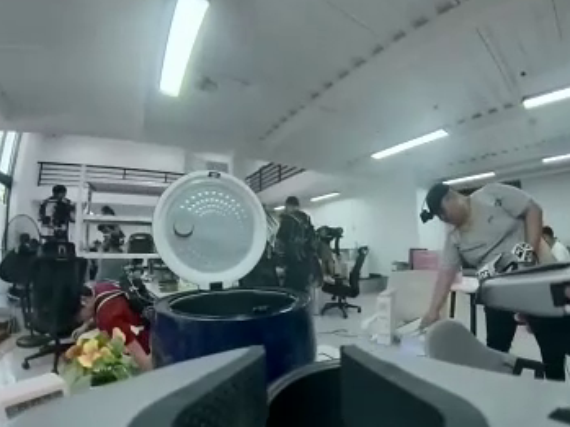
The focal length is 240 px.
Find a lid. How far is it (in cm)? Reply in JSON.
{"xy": [209, 221], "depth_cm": 55.3}
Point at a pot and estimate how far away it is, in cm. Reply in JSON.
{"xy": [201, 323], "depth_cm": 31.3}
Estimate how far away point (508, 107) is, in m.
2.629
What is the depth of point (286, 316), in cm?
36.2
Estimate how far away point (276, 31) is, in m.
1.788
